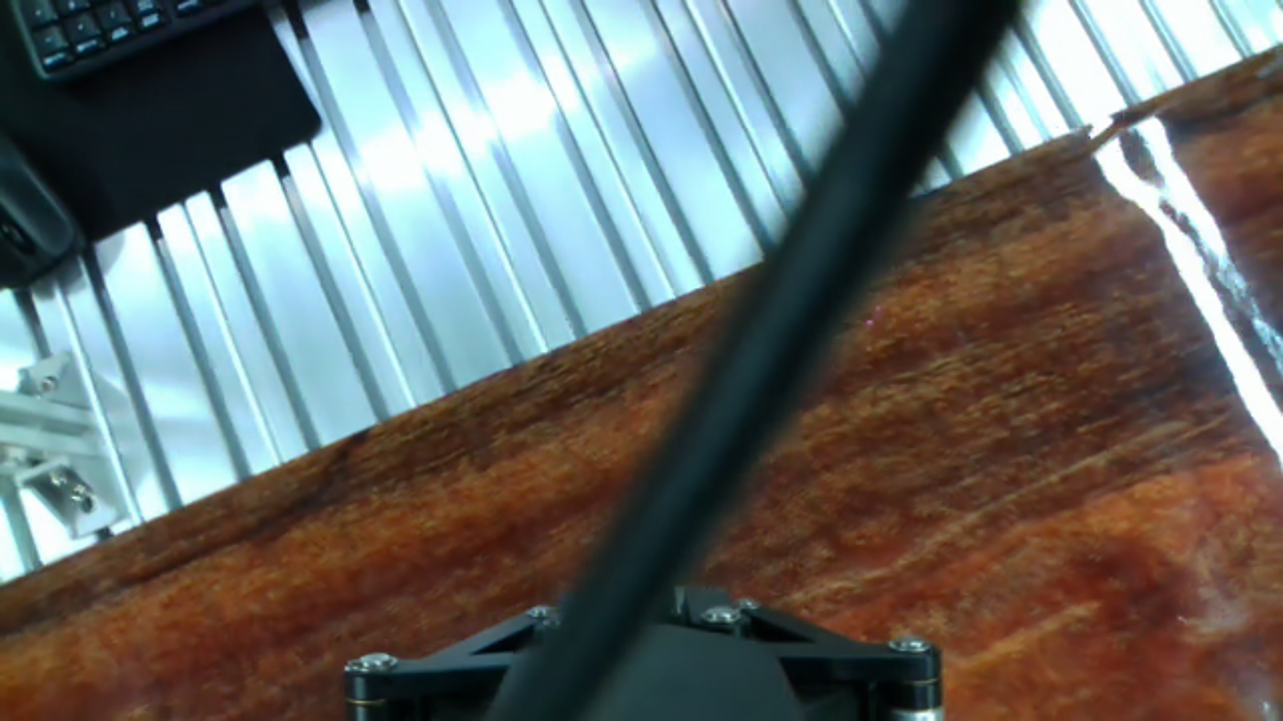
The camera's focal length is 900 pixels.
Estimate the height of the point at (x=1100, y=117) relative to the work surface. about 0.000 m
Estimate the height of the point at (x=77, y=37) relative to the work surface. about 0.023 m
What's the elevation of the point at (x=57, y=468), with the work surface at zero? about 0.028 m
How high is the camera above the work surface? about 0.505 m
